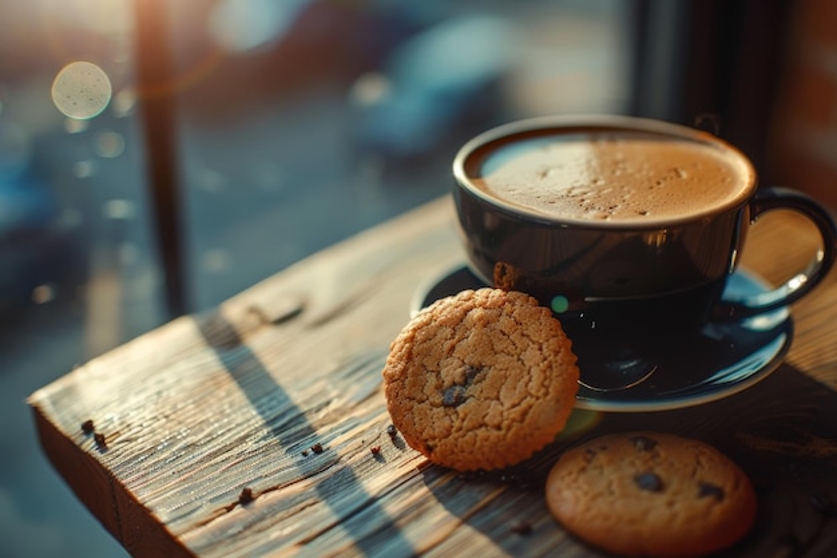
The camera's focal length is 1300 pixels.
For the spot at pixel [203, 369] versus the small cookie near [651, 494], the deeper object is the spot at pixel [203, 369].
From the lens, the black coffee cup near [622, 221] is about 398 mm away.
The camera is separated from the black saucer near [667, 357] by 426 mm.
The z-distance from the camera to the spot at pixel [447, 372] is 404 mm.
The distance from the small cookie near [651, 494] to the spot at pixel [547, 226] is 88 mm.
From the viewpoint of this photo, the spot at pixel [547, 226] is 402 mm away.
